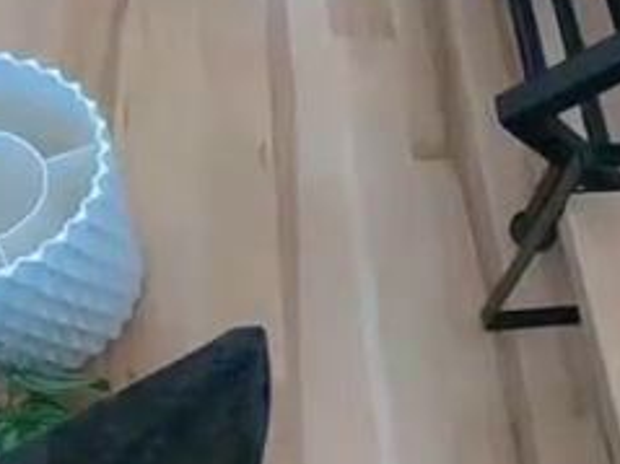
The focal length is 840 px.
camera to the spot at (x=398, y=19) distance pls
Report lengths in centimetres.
59.1
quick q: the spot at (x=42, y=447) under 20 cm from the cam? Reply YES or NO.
YES
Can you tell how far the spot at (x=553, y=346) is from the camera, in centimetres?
48.0
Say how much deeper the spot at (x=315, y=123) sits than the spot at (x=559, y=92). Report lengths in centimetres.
17.1
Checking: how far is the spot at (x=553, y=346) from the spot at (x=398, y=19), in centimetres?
25.7
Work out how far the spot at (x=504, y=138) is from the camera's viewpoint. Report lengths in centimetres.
54.8
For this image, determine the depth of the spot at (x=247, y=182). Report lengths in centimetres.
52.3
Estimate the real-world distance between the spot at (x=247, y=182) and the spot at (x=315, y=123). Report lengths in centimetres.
6.1
